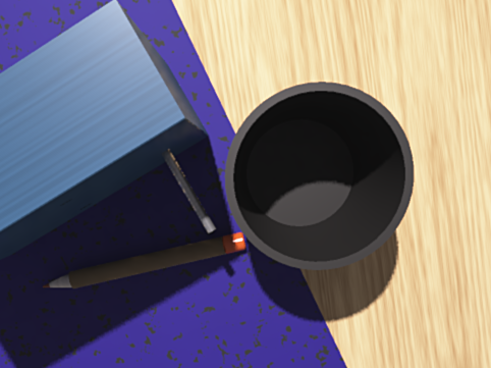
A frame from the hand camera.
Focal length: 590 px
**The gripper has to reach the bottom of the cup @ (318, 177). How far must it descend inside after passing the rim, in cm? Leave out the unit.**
10

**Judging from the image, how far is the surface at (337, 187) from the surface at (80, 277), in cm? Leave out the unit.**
18

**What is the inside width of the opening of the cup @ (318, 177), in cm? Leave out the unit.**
8

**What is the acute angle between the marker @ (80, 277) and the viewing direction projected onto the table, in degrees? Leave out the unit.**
82

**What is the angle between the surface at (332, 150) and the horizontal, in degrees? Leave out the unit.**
0

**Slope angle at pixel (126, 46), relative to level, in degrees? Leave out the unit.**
0

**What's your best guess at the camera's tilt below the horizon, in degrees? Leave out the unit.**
88

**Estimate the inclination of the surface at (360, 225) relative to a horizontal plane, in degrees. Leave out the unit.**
87

